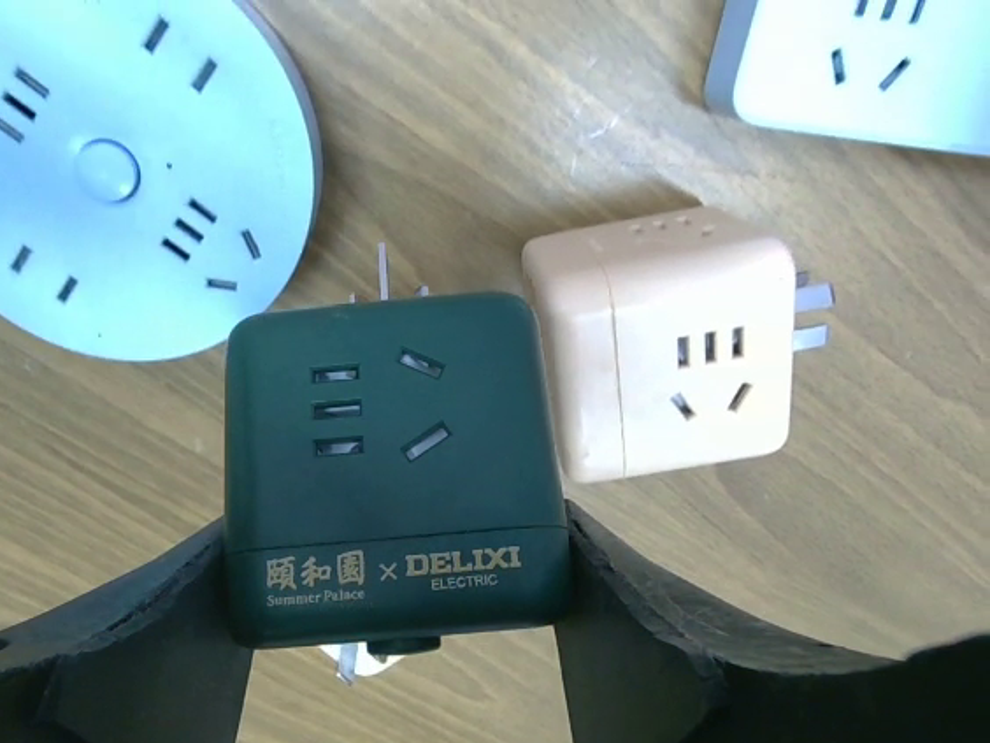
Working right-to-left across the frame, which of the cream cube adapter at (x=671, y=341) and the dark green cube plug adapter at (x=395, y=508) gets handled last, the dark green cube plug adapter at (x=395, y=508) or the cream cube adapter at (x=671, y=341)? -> The dark green cube plug adapter
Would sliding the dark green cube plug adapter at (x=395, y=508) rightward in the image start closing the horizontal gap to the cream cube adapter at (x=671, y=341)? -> Yes
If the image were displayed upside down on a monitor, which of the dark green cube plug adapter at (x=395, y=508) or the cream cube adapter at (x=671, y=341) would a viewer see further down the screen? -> The cream cube adapter
